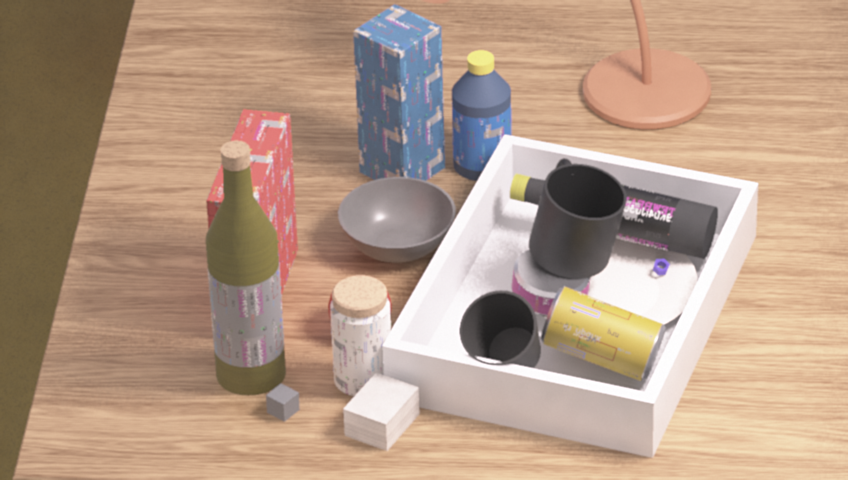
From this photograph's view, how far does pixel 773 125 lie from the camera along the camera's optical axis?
4.151 m

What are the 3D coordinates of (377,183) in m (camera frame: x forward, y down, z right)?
(4.005, -0.064, -0.053)

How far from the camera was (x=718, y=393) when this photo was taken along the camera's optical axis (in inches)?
148.30

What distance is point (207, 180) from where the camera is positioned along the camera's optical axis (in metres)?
4.092

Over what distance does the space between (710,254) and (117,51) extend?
7.115 feet

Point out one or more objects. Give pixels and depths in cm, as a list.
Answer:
- jar (358,331): 371.3 cm
- can (603,333): 374.2 cm

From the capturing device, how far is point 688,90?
4181 mm

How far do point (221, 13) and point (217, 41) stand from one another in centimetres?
6.1

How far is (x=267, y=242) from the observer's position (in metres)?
3.679

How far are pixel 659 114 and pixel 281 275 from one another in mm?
530

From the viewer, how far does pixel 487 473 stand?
12.053 feet

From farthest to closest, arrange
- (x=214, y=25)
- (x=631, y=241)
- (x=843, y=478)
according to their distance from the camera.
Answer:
(x=214, y=25) > (x=631, y=241) > (x=843, y=478)

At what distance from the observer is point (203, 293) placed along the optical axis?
12.877 feet

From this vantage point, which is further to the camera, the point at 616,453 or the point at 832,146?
the point at 832,146

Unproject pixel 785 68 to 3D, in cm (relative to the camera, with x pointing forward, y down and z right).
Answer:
(424.3, -20.7, 43.6)

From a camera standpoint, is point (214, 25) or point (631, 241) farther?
point (214, 25)

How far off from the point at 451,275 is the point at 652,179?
268 millimetres

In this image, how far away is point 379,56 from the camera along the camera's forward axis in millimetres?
3964
